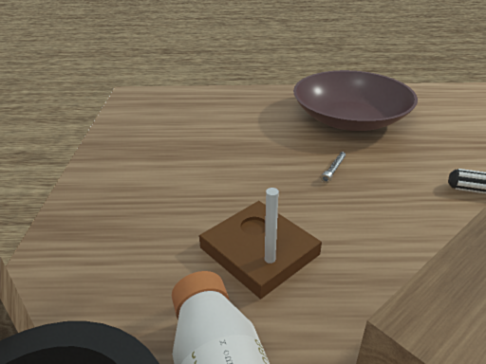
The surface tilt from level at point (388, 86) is 54 degrees.
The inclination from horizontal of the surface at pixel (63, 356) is 90 degrees.
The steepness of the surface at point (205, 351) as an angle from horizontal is 20 degrees.
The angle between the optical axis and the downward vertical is 54 degrees.
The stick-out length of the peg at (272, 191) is 5.5 cm.
